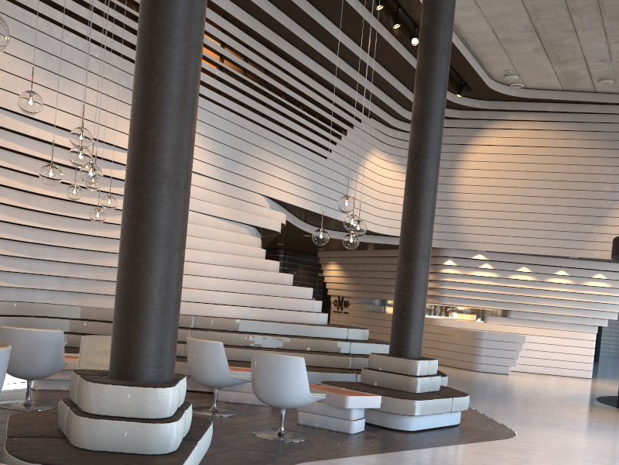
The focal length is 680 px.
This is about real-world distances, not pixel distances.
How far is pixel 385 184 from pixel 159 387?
40.4ft

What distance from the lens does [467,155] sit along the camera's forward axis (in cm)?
1564

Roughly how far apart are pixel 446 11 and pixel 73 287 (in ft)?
18.2

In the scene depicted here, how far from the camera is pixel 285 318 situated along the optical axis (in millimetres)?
9668

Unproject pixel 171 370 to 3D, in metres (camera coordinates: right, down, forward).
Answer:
(-0.80, 0.80, 3.89)

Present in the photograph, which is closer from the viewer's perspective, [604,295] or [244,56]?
[244,56]

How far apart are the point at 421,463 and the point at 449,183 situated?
10.9 meters

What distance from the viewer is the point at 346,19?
37.5 feet

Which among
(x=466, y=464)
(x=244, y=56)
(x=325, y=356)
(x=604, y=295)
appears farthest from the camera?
(x=604, y=295)

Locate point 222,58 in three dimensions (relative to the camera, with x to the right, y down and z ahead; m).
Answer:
(-1.27, -2.51, 10.36)

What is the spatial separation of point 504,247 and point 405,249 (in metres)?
8.07

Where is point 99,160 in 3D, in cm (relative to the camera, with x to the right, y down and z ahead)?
(-250, -84, 831)

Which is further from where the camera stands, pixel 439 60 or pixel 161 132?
pixel 439 60

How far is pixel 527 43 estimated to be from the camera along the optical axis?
1265 centimetres

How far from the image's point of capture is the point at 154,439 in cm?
353

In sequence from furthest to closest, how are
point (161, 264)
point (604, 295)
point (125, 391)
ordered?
1. point (604, 295)
2. point (161, 264)
3. point (125, 391)

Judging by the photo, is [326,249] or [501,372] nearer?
[501,372]

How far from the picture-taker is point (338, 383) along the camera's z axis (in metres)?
7.53

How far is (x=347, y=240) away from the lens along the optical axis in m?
6.72

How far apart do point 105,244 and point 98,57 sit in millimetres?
2205

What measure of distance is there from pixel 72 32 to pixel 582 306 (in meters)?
12.6

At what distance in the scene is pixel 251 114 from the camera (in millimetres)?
10917

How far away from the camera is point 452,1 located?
26.4ft
